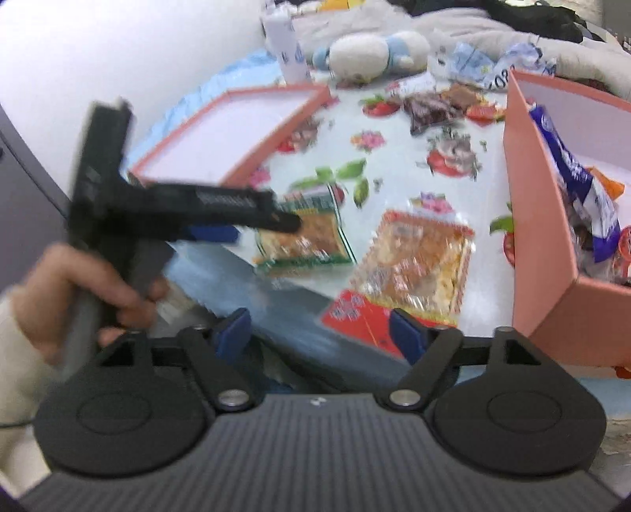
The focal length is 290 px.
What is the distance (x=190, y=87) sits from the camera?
139.7cm

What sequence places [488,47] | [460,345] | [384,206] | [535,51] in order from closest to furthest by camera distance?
[460,345] → [384,206] → [535,51] → [488,47]

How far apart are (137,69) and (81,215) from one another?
151.9 cm

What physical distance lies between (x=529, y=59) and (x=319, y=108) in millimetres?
465

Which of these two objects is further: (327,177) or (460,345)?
(327,177)

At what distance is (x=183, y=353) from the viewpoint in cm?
7.7

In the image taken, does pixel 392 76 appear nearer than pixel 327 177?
No

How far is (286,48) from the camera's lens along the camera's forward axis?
20.18 inches

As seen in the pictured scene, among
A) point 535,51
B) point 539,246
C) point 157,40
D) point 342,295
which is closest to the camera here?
point 539,246

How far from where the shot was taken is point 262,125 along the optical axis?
0.547 meters

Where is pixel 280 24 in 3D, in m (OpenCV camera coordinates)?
(-0.081, -0.450, 0.470)

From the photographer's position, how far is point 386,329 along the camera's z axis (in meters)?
0.245

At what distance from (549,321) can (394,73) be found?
603 millimetres

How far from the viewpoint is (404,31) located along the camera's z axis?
0.509 m

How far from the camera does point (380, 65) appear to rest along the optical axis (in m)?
0.525

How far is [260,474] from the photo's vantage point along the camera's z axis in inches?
1.39

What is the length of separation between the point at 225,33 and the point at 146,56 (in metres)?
0.580

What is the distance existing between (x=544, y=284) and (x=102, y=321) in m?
0.296

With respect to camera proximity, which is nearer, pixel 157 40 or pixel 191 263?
pixel 191 263

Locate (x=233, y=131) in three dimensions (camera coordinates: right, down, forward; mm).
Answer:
(-184, -239, 567)

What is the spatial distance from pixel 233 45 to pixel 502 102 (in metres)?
1.748

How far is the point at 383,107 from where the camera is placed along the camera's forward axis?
490mm

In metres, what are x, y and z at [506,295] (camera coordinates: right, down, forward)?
(0.175, 0.048, 0.233)
